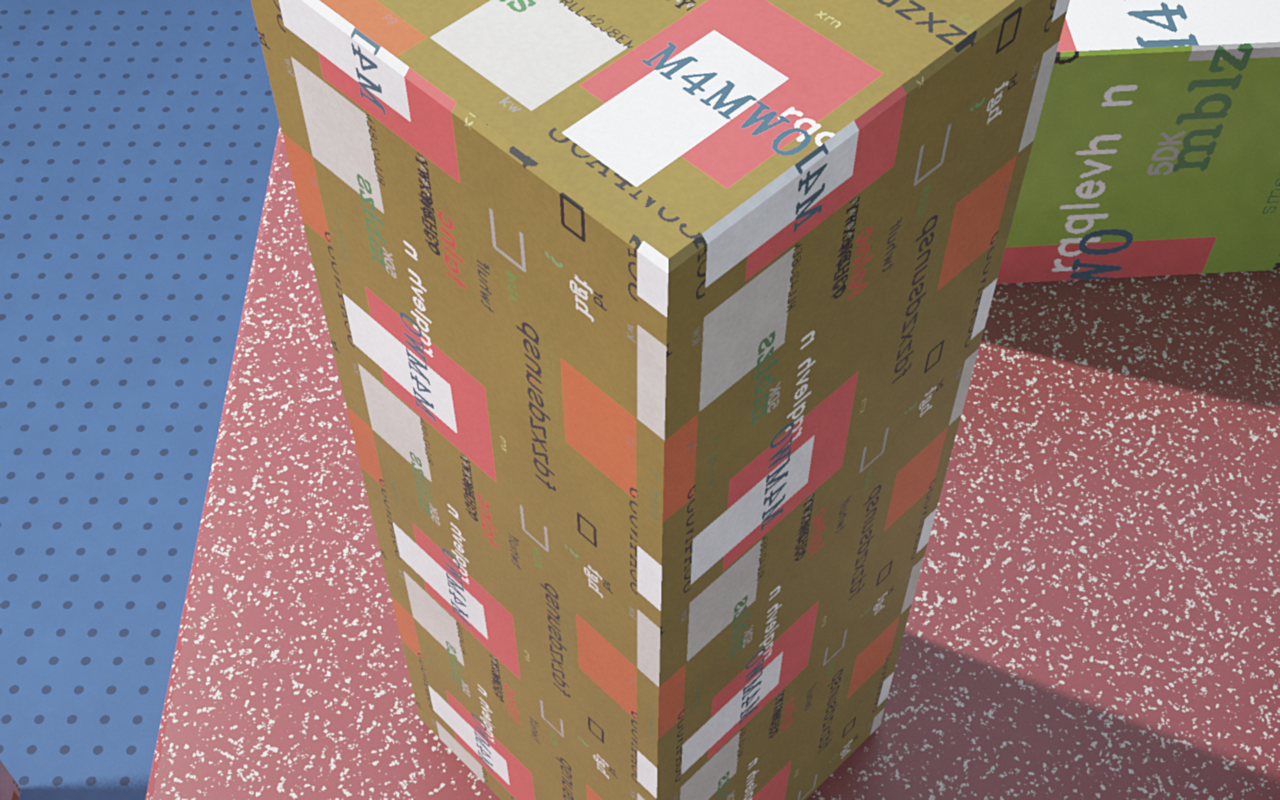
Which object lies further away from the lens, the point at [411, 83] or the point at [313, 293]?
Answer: The point at [313, 293]
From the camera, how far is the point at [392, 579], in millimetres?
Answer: ~292 mm
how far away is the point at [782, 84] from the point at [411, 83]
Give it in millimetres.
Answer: ~39 mm
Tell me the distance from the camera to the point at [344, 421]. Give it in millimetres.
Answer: ~386 mm
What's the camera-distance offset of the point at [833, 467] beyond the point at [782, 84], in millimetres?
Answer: ~52 mm
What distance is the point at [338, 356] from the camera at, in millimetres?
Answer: ~242 mm
